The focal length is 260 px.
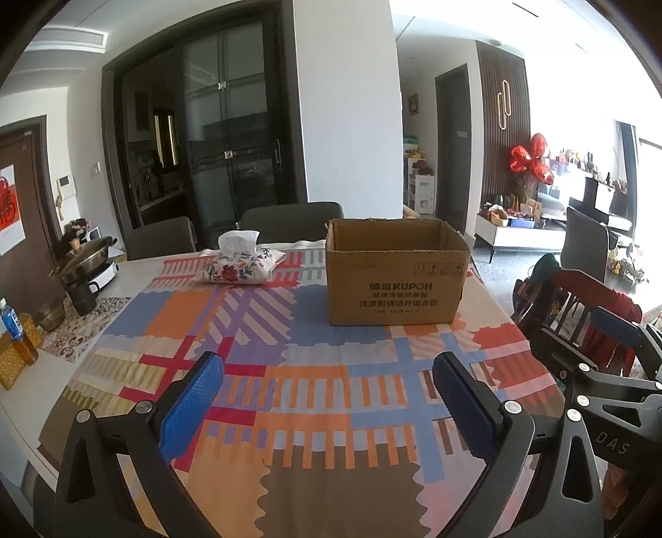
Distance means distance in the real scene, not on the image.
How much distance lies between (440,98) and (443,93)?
0.095 meters

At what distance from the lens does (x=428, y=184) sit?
3.337 metres

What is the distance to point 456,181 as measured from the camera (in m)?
2.835

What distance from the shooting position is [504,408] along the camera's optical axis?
63 mm

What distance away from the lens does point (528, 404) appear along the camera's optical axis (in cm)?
25.4

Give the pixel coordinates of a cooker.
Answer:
(89,258)

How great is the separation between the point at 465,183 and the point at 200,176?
282.7cm

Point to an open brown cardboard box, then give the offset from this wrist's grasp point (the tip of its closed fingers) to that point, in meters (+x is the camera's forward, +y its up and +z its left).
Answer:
[394, 275], offset (0.254, 0.045, -0.104)

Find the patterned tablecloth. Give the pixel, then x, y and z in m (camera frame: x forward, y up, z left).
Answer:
[257, 352], at (0.409, -0.120, 0.120)

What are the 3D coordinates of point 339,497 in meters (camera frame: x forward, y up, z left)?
(0.202, -0.233, -0.012)

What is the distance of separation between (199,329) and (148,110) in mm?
3106

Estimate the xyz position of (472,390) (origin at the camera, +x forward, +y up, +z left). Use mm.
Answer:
(76, -40, -53)

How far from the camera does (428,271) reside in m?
0.376

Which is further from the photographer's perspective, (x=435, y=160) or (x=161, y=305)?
(x=435, y=160)

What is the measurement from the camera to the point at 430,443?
0.247m

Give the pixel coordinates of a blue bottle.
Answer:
(10,320)

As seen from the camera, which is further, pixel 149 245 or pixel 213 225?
pixel 213 225

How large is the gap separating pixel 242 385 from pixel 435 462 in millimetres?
289

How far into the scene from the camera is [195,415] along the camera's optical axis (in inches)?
3.12

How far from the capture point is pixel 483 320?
0.427 meters

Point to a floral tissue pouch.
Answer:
(244,265)

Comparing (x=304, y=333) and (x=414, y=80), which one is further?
(x=414, y=80)
